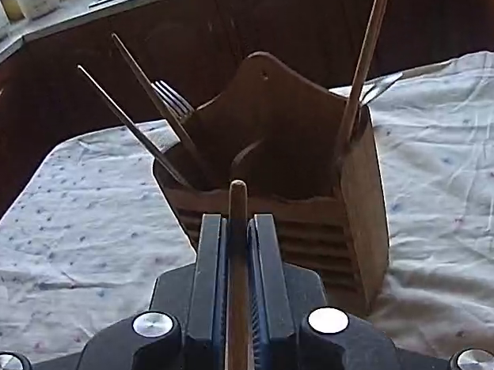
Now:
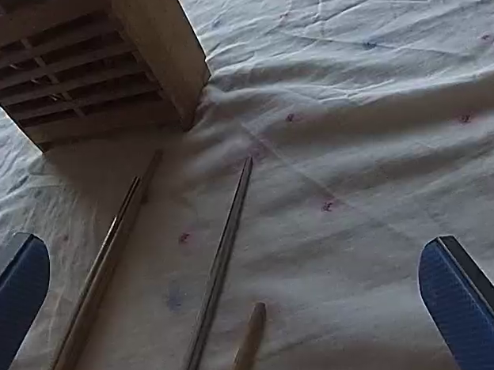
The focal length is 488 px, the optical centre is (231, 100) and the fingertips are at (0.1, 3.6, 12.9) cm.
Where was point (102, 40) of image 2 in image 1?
[327, 243]
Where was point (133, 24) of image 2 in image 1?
[358, 236]
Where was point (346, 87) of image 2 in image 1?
out of view
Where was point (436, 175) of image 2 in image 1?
out of view
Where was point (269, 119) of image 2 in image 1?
[442, 330]
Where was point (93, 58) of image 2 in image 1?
[312, 251]
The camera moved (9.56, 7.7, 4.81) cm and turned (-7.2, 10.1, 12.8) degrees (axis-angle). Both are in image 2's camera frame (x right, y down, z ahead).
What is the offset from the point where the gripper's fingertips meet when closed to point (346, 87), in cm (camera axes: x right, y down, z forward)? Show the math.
In image 1: out of view, so can't triangulate
Depth ≈ 26.9 cm
Right of the camera ≈ 6.5 cm
Down from the camera ≈ -0.7 cm
Offset = (right, down, depth) − fingertips = (6.5, -0.7, 26.9) − (0.1, 3.6, 12.9) = (6.4, -4.3, 14.0) cm
Between the fingers? no
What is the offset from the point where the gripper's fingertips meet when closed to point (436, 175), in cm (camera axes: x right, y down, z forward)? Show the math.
In image 1: out of view, so can't triangulate
Depth ≈ 20.1 cm
Right of the camera ≈ 9.1 cm
Down from the camera ≈ 3.4 cm
Offset = (right, down, depth) − fingertips = (9.1, 3.4, 20.1) − (0.1, 3.6, 12.9) = (9.0, -0.2, 7.2) cm
Between the fingers? no
